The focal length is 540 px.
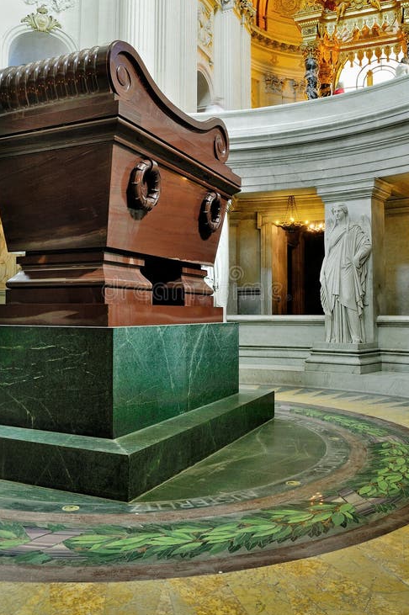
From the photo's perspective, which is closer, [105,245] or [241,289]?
[105,245]

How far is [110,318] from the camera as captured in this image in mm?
2684

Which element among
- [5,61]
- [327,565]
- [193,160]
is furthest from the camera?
[5,61]

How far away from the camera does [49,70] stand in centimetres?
277

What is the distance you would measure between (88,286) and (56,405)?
2.04ft

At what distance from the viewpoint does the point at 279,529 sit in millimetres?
2174

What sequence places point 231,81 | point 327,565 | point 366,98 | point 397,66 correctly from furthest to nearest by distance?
point 231,81, point 397,66, point 366,98, point 327,565

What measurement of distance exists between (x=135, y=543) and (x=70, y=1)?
1378cm

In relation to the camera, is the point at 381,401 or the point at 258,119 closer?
the point at 381,401

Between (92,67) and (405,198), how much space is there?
8755mm

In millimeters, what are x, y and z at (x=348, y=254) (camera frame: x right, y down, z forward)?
(2184, -807, 8233)

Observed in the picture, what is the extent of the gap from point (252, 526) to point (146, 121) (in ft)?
6.68

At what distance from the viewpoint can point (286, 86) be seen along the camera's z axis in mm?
21233

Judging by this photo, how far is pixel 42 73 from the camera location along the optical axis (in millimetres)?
2793

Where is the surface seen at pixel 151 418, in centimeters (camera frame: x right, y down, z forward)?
(-29, 59, 292)

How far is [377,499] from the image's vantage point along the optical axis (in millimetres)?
2580

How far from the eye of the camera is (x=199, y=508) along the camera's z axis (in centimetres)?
237

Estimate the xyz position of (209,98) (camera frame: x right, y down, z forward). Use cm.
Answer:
(14, -646, 1654)

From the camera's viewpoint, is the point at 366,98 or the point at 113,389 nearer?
the point at 113,389

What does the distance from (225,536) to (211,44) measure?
17.1m

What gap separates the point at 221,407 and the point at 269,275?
9200 mm

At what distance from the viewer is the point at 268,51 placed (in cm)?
2073

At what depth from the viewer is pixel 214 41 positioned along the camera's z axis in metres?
16.8
